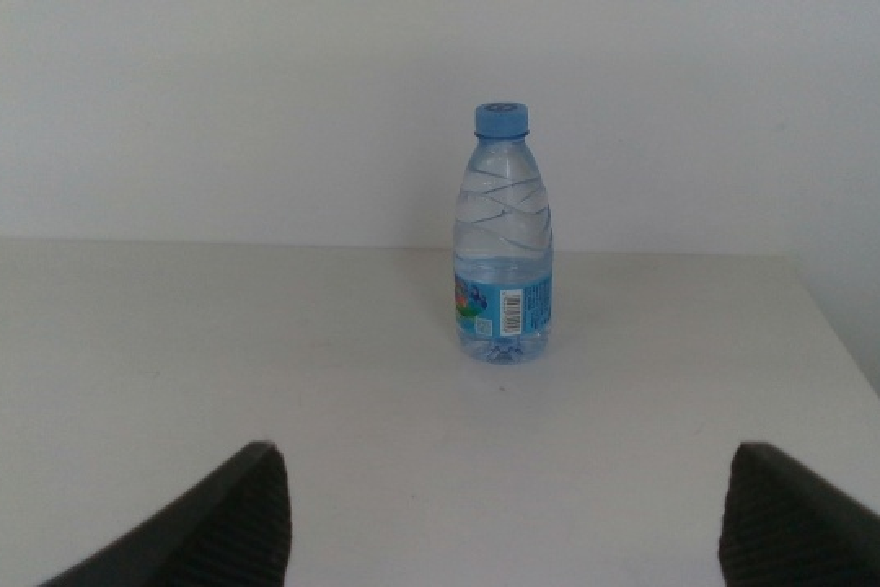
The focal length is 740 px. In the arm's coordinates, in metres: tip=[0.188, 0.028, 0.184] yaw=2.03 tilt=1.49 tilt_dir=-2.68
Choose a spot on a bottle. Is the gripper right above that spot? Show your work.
Bottle: at (501, 227)
Going straight down, the gripper lands: below the picture
Offset right in the picture ≈ 0.010 m
Offset up in the picture ≈ 0.333 m
Picture right, in the arm's axes = (cos(yaw), sin(yaw)) = (cos(2.03), sin(2.03)) = (-0.443, 0.896)
Picture up, in the arm's axes = (-sin(yaw), cos(yaw)) = (-0.896, -0.443)
Move = offset right × picture right + offset up × picture up = 0.010 × (-0.443, 0.896) + 0.333 × (-0.896, -0.443) = (-0.303, -0.139) m
New position = tip + move = (0.188, 0.028) + (-0.303, -0.139) = (-0.115, -0.111) m
Length of the move = √((-0.303)² + (-0.139)²) = 0.333 m
Lined up (within 0.02 m)? 0.333 ≥ 0.02, so no
